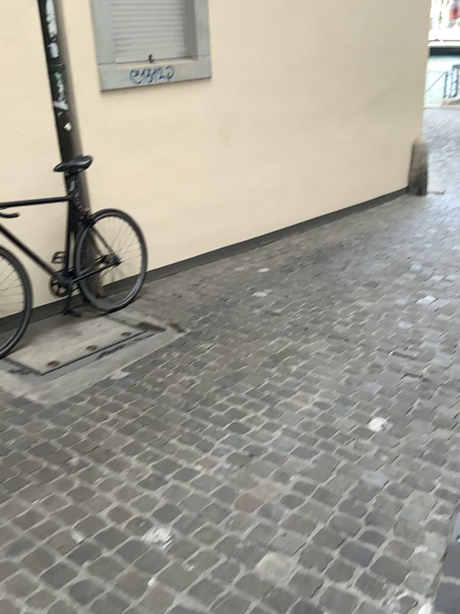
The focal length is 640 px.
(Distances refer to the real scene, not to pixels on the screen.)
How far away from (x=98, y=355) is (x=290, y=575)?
2028mm

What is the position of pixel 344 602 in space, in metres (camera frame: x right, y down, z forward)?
(0.34, 0.89, 1.90)

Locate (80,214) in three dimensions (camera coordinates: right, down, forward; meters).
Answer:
(-0.93, -0.58, 4.00)

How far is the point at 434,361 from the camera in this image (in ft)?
11.7

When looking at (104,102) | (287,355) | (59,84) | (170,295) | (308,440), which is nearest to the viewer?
(308,440)

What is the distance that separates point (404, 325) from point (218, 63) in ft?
8.17

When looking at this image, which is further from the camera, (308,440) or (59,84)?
(59,84)

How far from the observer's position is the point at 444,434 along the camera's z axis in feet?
9.24

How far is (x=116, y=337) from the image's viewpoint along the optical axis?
3.94 meters

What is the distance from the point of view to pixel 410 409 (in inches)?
120

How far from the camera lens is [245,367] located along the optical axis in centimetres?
349

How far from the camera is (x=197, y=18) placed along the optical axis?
475cm

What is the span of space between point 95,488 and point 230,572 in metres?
0.70

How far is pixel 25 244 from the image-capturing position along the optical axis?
401 cm

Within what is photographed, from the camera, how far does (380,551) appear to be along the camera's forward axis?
6.92ft

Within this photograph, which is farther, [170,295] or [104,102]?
[170,295]

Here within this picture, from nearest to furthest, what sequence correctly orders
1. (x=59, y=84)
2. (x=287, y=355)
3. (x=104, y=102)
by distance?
(x=287, y=355) → (x=59, y=84) → (x=104, y=102)

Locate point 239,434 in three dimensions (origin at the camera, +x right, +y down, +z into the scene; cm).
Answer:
(4, 56, 283)

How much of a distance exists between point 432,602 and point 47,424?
5.95 ft

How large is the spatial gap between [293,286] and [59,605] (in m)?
3.21

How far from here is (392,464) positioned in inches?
102

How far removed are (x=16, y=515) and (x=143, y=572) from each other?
1.88ft

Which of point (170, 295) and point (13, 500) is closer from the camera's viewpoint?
point (13, 500)
